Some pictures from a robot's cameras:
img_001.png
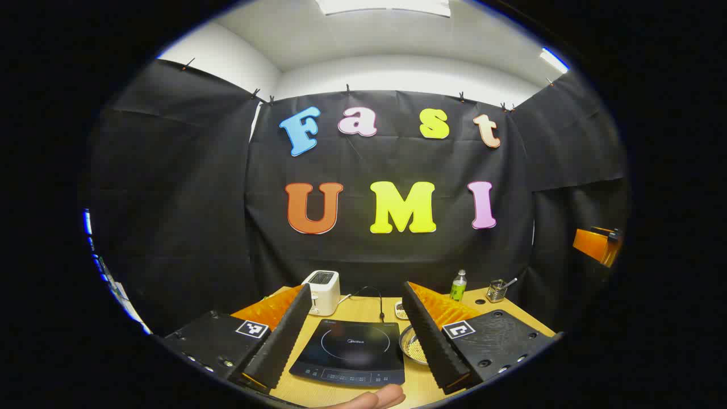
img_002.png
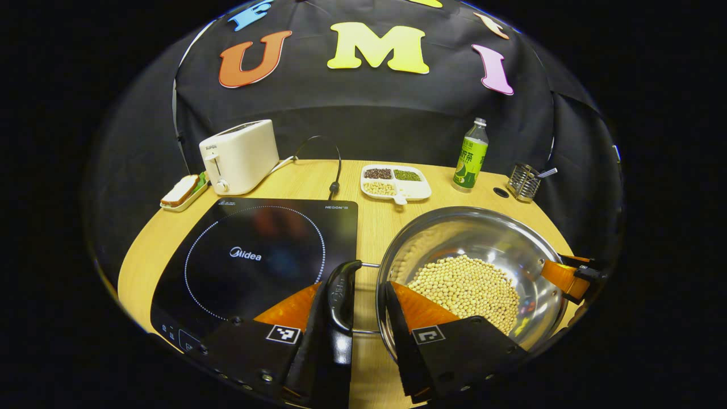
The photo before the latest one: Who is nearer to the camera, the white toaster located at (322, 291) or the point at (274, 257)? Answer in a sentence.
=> Between the white toaster located at (322, 291) and the point at (274, 257), the one more in the foreground is the white toaster located at (322, 291).
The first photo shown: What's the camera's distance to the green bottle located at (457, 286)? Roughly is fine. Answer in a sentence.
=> The estimated depth of the green bottle located at (457, 286) from the camera is 23 in.
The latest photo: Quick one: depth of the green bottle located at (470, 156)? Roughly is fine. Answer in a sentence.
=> The green bottle located at (470, 156) has a depth from the camera of 13 in.
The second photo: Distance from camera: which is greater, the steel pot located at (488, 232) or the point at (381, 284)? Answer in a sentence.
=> Of the steel pot located at (488, 232) and the point at (381, 284), the one farther from the camera is the steel pot located at (488, 232).
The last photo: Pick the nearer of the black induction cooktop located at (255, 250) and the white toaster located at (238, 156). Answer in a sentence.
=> Between the black induction cooktop located at (255, 250) and the white toaster located at (238, 156), the one that comes first in depth is the black induction cooktop.
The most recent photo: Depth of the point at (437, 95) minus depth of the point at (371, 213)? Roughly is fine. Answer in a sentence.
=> Depth-wise, the point at (437, 95) exceeds the point at (371, 213) by 6 in.
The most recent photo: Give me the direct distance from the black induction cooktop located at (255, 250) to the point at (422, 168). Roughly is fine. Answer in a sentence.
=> A string stretched from the black induction cooktop located at (255, 250) to the point at (422, 168) would measure 18 in.
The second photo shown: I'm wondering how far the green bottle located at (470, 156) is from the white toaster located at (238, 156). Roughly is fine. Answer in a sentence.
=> In the real scene, the white toaster located at (238, 156) and the green bottle located at (470, 156) are separated by 20 in, point to point.
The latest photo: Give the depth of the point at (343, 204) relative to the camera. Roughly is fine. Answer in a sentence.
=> Measured from the camera, the point at (343, 204) is 11 in away.
